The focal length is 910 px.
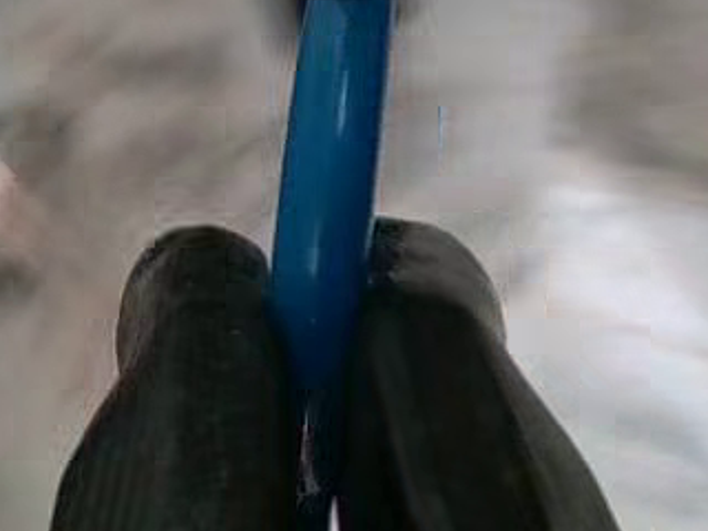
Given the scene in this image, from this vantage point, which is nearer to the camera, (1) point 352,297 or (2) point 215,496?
(2) point 215,496

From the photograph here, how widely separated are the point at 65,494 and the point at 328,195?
36 mm

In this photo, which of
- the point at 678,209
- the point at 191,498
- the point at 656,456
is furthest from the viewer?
the point at 678,209

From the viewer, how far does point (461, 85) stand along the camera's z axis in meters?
0.902

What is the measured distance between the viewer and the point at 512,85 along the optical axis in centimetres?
89.1

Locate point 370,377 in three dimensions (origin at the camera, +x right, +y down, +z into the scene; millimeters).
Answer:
(1, 9, 73)

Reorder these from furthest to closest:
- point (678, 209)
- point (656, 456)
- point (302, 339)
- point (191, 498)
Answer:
1. point (678, 209)
2. point (656, 456)
3. point (302, 339)
4. point (191, 498)

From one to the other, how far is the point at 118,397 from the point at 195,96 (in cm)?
93.9

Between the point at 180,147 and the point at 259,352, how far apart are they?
90.9cm

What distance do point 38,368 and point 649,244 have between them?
0.603 m

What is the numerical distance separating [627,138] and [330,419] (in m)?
0.824

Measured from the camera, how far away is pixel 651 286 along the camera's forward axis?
817 millimetres

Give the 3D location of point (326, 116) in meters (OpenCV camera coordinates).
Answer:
(-0.003, -0.015, 0.086)

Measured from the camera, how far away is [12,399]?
0.885m

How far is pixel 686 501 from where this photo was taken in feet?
2.404

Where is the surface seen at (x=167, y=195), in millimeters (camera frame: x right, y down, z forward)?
(-201, -75, 932)

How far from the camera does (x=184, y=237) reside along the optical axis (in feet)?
0.322

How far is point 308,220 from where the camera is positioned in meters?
0.085

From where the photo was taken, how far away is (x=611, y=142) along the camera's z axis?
0.857 m

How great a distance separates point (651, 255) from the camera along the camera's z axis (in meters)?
0.825

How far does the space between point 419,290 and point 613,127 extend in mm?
825

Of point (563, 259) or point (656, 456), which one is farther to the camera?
point (563, 259)

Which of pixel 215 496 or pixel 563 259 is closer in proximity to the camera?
pixel 215 496
